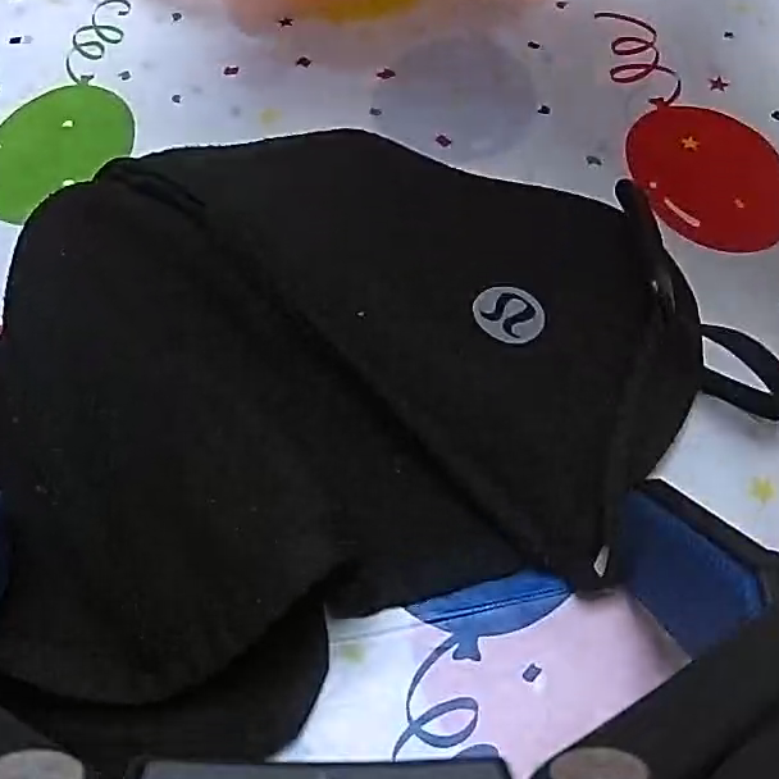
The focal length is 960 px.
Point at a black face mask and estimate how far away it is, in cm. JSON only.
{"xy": [274, 383], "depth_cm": 15.0}
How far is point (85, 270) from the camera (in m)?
0.15
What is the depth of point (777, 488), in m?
0.15
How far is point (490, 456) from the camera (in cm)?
14.5
